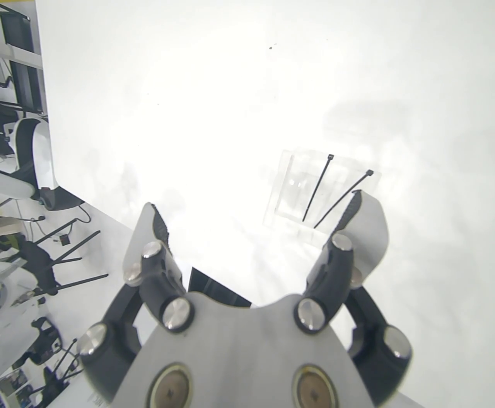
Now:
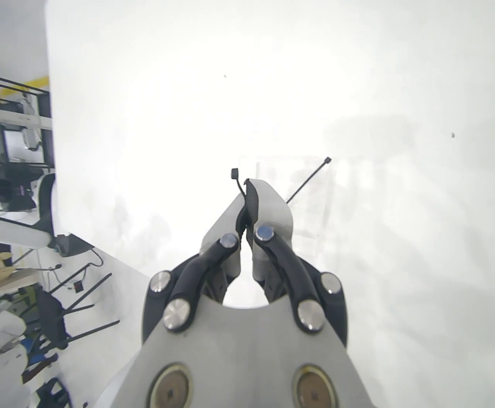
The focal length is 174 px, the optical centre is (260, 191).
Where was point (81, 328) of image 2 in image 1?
[69, 278]
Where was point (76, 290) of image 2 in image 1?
[63, 243]
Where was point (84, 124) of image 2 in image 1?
[85, 72]
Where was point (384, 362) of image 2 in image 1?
hidden
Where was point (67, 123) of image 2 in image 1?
[63, 67]
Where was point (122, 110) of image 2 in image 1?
[135, 63]
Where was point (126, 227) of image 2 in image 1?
[134, 195]
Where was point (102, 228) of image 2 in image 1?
[105, 192]
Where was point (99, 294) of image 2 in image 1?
[87, 249]
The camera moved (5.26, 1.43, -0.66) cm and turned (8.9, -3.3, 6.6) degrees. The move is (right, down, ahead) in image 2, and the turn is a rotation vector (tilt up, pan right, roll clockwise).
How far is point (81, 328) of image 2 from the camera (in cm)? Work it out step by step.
Same point in image 1: (69, 278)
Lens distortion: small
With the camera's turn undone = (69, 278) rotated by (-8.9, 3.3, -6.6) degrees = (85, 331)
Parallax in x = 85 − 81 = 4 px, too small to triangulate
Depth by eye ≈ 231.7 cm
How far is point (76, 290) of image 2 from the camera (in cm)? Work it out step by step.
Same point in image 1: (63, 243)
Lens distortion: small
With the camera's turn undone = (63, 243) rotated by (-8.9, 3.3, -6.6) degrees = (81, 292)
Parallax in x = 81 − 76 = 5 px, too small to triangulate
Depth by eye ≈ 209.6 cm
